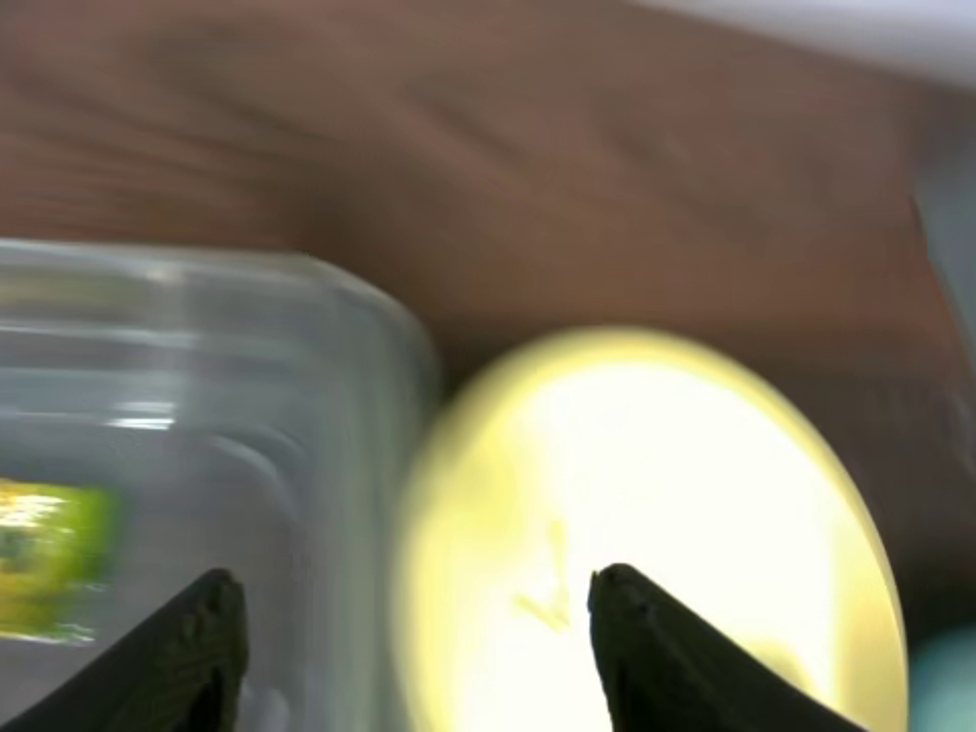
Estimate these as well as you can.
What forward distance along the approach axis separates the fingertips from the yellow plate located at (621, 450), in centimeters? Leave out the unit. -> 13.6
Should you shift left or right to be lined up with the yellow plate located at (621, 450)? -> right
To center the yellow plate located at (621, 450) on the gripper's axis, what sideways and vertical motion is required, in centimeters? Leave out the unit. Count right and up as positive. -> [7.8, -6.3]
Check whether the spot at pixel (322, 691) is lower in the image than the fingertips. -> yes
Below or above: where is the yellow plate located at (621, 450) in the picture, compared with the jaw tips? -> above
